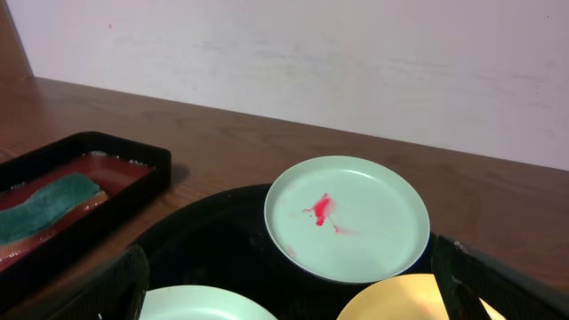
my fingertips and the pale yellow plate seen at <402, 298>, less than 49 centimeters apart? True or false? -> True.
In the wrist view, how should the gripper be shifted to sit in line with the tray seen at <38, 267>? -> Left by 22.1 centimeters, down by 12.6 centimeters.
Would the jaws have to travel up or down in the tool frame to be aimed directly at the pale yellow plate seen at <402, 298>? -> Down.
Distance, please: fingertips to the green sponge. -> About 34.6 centimeters.
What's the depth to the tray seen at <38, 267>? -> About 25.9 centimeters.
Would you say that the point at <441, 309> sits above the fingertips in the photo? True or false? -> False.
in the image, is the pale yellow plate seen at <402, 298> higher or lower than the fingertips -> Lower.
